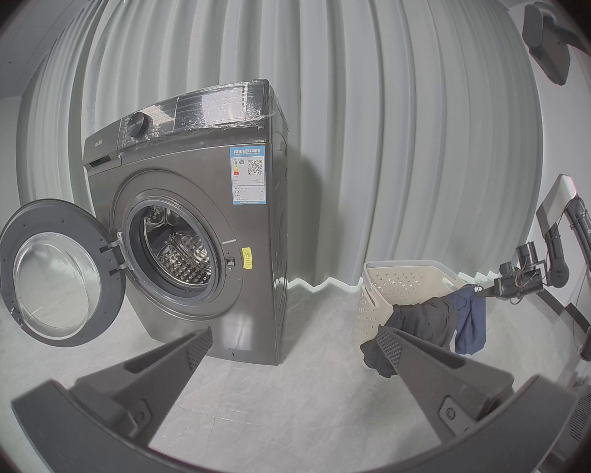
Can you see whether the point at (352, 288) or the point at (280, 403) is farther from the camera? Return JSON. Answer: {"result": "point at (352, 288)"}
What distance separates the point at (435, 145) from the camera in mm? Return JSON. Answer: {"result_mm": 714}
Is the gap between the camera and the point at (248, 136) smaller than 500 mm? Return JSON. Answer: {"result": true}
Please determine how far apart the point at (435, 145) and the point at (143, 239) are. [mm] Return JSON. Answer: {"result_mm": 1347}
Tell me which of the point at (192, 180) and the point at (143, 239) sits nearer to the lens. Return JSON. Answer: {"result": "point at (192, 180)"}
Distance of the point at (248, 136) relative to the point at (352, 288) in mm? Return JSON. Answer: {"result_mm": 1003}
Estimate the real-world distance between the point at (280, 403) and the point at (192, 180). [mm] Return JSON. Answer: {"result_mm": 706}
